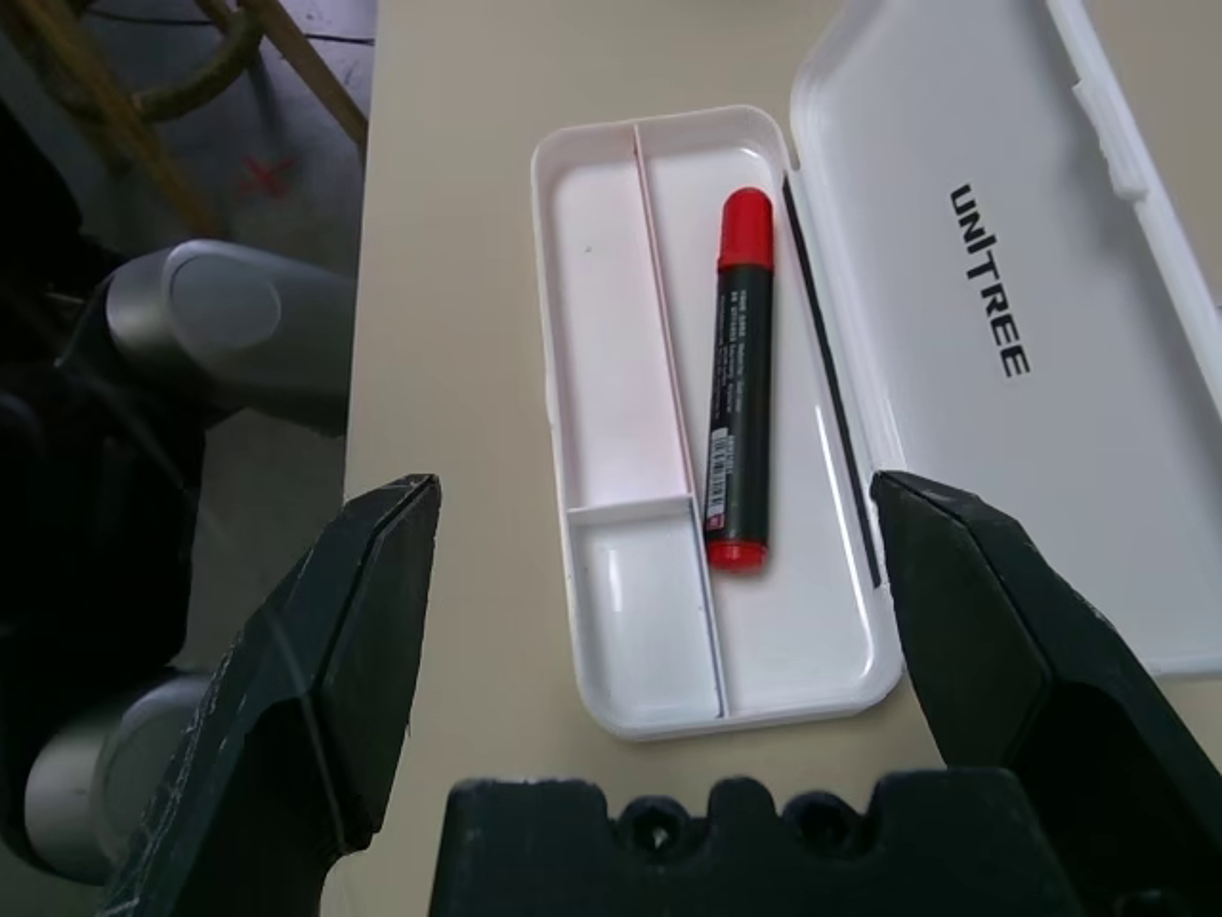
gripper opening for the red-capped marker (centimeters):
1.7
